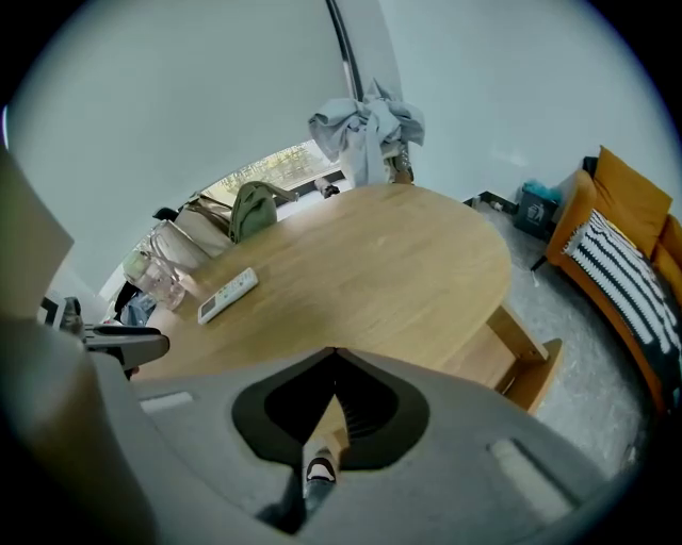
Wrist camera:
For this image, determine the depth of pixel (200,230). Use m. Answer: 0.400
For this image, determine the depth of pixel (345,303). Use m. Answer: 0.229
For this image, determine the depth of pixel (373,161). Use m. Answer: 0.427
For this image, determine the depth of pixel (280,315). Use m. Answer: 0.242
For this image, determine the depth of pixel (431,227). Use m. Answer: 0.291
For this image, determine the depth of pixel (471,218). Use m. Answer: 0.279
